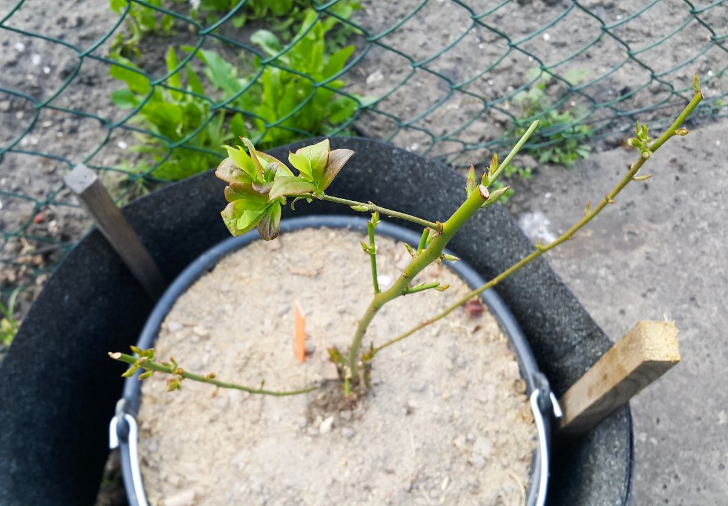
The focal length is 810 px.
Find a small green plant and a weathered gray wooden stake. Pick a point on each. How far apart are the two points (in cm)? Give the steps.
Small green plant: at (310, 184), depth: about 37.3 cm
Weathered gray wooden stake: at (116, 228), depth: about 66.8 cm
Gap in the image plane: about 18.0 cm
Depth gap = 66.8 - 37.3 = 29.5 cm
Distance = sqrt(gap in the image plane^2 + depth gap^2) = sqrt(18.0^2 + 29.5^2) = 34.6 cm
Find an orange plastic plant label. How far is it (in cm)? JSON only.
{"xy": [299, 332], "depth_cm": 66.9}
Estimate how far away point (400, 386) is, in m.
0.686
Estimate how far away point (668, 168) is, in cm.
93.4
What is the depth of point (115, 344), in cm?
75.7
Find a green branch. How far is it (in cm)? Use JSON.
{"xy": [564, 235], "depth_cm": 48.8}
